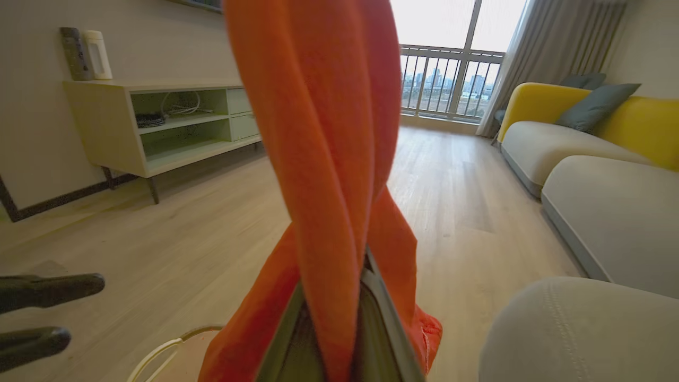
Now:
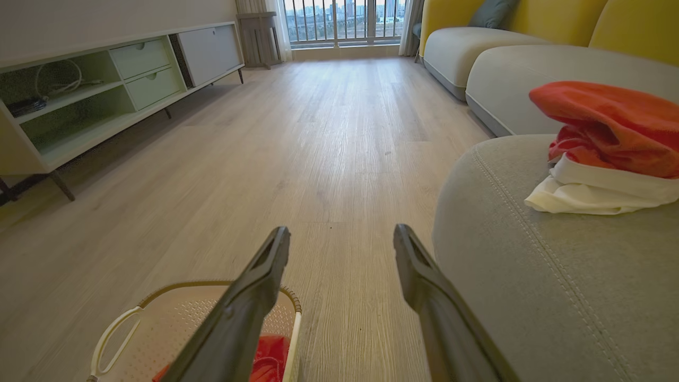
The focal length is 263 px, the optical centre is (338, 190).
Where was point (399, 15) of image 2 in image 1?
[485, 93]
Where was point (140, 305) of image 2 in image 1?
[182, 338]
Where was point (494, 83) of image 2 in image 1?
[579, 193]
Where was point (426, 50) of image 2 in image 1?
[506, 138]
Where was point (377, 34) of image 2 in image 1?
[459, 109]
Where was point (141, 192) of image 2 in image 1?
[212, 212]
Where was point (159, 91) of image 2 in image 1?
[253, 128]
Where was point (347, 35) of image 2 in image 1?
[429, 104]
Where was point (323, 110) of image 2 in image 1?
[389, 174]
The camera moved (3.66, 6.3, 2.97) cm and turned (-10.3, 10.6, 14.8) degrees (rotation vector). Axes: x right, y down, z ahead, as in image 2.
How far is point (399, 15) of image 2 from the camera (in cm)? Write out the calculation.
Match in image 1: (485, 93)
Lens distortion: small
Corrected for the turn = (485, 93) rotated by (10.3, -10.6, -14.8) degrees = (402, 15)
Parallax in x = 402 − 399 = 3 px, too small to triangulate
Depth by eye ≈ 353.7 cm
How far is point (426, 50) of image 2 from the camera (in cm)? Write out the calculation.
Match in image 1: (506, 138)
Lens distortion: small
Corrected for the turn = (506, 138) rotated by (10.3, -10.6, -14.8) degrees = (429, 59)
Parallax in y = 59 − 50 = 9 px, too small to triangulate
Depth by eye ≈ 244.4 cm
